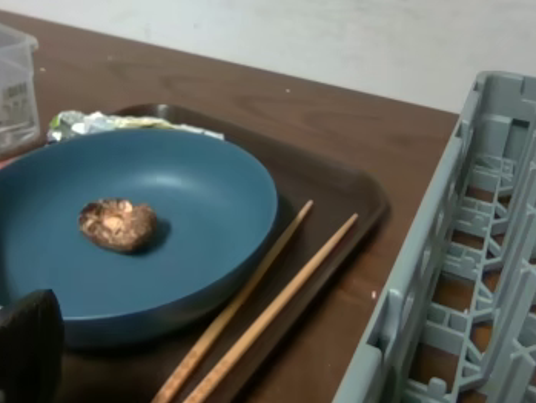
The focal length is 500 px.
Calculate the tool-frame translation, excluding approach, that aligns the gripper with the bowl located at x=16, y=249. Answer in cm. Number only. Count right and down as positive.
(-20.9, 12.9)
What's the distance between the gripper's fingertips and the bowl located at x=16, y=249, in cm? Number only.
31.7
